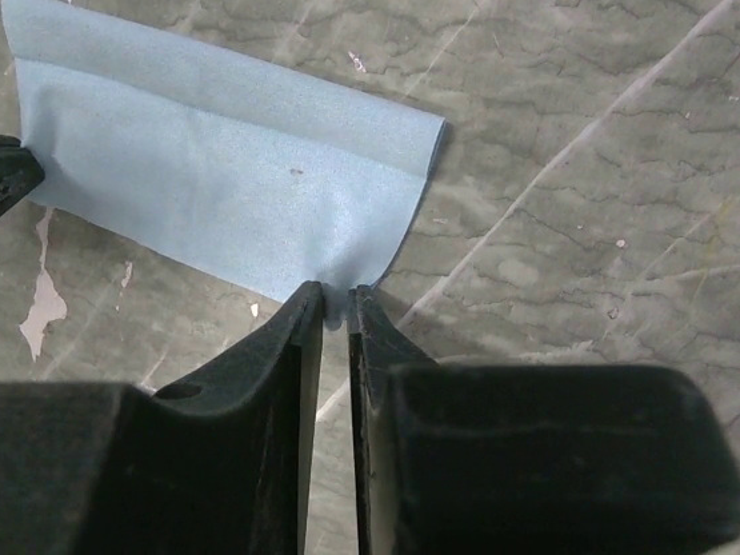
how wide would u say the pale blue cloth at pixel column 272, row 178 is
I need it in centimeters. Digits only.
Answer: 6.8
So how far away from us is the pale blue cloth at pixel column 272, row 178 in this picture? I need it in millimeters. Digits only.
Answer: 151
